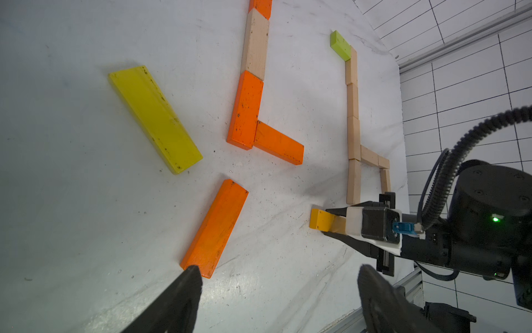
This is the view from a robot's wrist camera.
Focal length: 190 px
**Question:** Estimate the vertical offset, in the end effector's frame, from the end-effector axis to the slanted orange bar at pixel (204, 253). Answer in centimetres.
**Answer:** 5.9 centimetres down.

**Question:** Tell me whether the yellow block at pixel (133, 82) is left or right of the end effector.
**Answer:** Left.

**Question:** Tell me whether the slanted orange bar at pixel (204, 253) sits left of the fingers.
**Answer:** Yes.

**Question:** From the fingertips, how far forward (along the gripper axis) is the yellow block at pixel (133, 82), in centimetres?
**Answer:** 10.3 centimetres.

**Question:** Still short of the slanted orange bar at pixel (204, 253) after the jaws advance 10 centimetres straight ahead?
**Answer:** No.

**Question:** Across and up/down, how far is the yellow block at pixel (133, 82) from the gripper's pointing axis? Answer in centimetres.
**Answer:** 11.5 centimetres left, 7.7 centimetres up.

